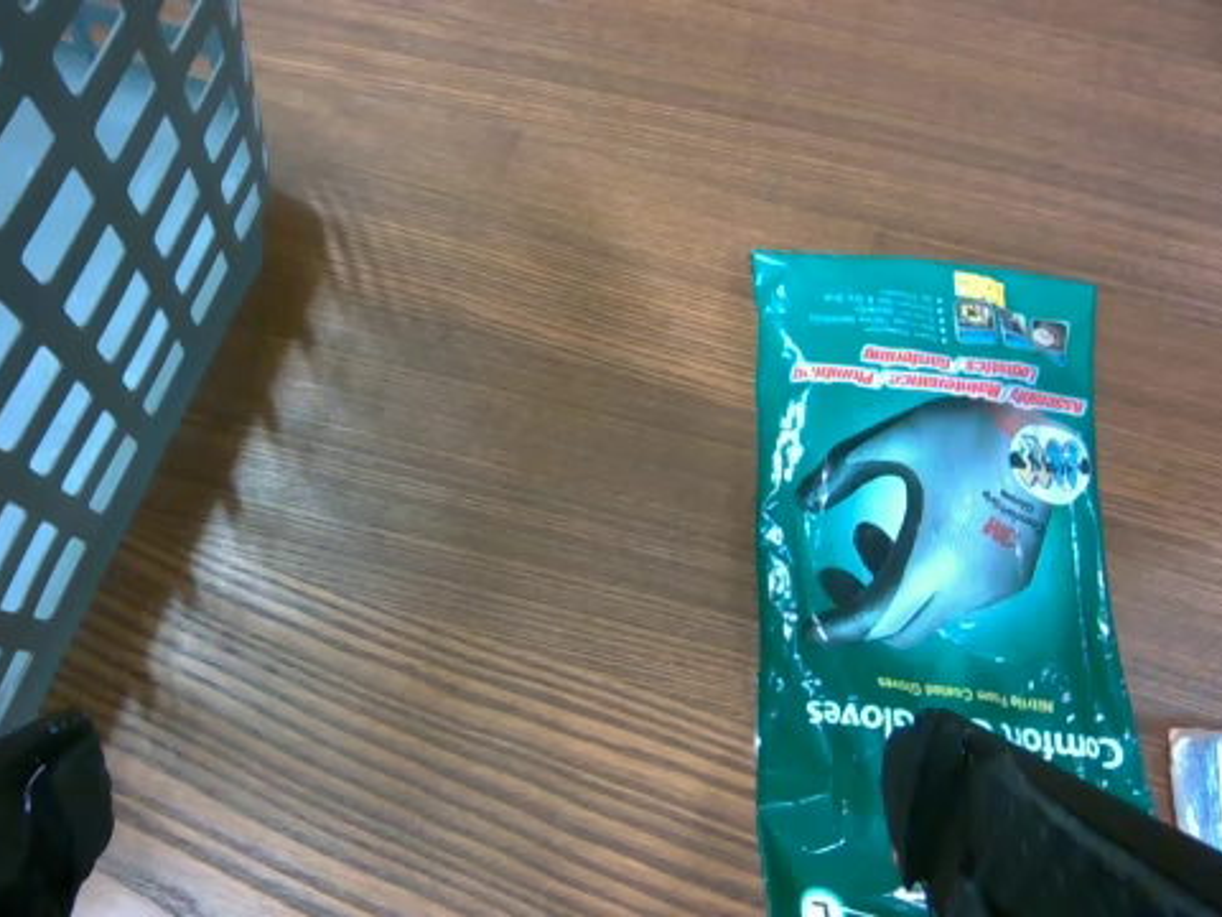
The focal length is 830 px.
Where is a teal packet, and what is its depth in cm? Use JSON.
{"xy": [927, 526], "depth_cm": 30.0}
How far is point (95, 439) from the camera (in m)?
0.244
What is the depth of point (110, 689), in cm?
29.5
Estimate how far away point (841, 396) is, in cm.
31.4
